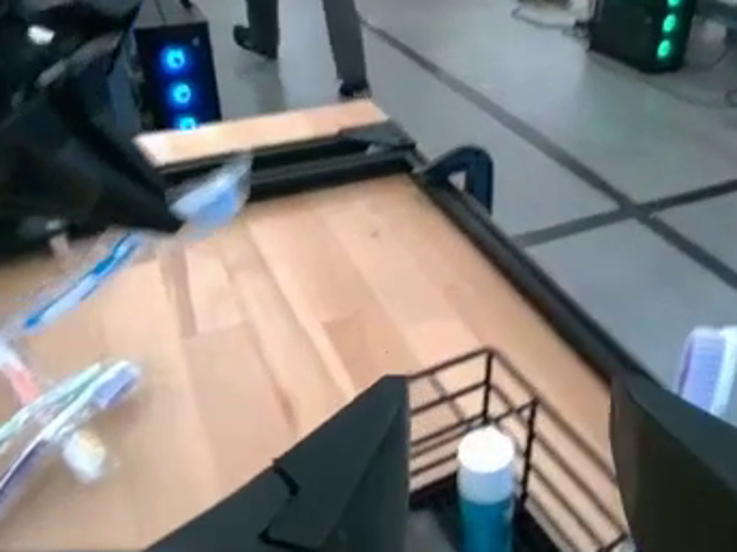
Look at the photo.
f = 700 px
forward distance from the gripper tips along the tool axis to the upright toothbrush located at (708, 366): 11 centimetres
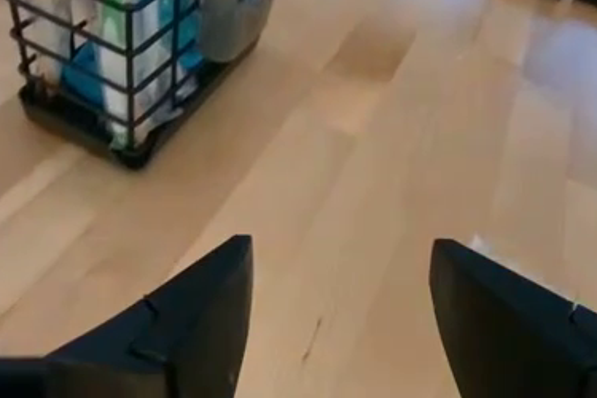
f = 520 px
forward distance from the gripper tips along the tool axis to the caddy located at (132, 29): 13 centimetres
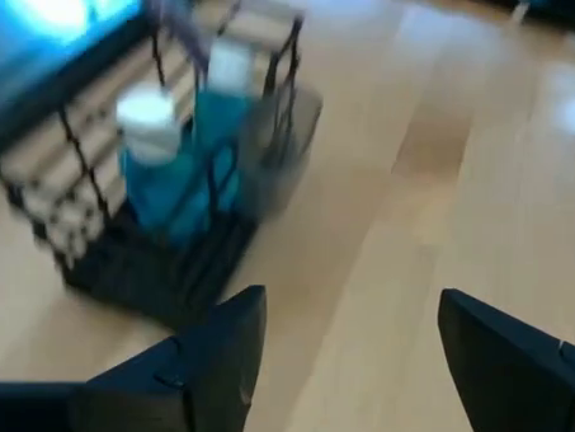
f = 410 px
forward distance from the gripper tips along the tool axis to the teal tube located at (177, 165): 9 centimetres
